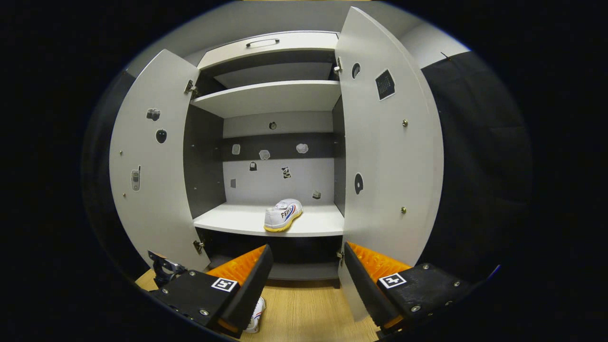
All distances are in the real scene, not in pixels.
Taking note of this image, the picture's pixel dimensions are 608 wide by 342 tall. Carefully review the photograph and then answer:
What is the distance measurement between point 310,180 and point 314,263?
37.8cm

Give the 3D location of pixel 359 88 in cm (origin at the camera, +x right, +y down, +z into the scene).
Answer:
(10.1, -18.2, 22.5)

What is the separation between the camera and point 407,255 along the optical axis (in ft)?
0.359

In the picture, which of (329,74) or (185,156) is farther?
(329,74)

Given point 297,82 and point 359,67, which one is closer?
point 359,67

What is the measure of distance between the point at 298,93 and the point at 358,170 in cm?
35.7

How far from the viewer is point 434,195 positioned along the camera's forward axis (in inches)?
3.65

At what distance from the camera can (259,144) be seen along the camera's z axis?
620 mm

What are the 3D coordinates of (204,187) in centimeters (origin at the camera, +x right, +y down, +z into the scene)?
(-37.7, 5.6, 47.9)

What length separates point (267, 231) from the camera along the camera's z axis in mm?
380

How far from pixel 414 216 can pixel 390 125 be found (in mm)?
121

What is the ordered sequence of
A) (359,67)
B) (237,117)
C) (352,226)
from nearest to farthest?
(359,67) < (352,226) < (237,117)

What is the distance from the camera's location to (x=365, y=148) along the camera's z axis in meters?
0.234

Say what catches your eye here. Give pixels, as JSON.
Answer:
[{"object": "black cloth wall", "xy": [475, 156]}]

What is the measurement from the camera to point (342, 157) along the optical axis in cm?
46.9

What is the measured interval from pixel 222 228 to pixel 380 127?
0.456 meters

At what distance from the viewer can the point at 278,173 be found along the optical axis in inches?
24.98

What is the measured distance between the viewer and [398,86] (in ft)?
0.380
